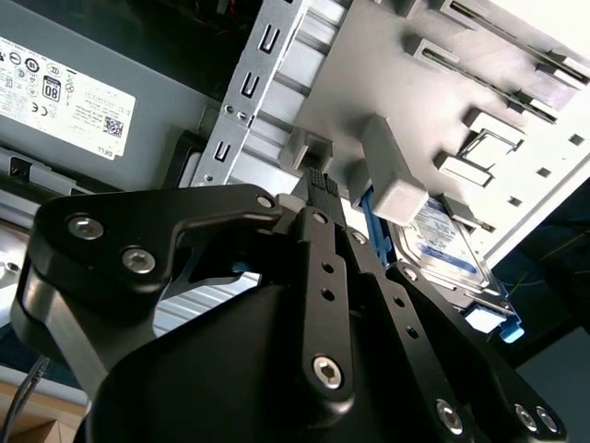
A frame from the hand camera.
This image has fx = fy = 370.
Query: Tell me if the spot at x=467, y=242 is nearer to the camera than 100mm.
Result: no
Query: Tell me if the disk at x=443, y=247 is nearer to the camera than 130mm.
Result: no
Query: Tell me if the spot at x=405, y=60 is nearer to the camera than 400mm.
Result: yes
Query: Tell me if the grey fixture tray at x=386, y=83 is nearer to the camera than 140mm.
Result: no
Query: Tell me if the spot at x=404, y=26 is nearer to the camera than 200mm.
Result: no
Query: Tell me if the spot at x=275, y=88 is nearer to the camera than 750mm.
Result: yes
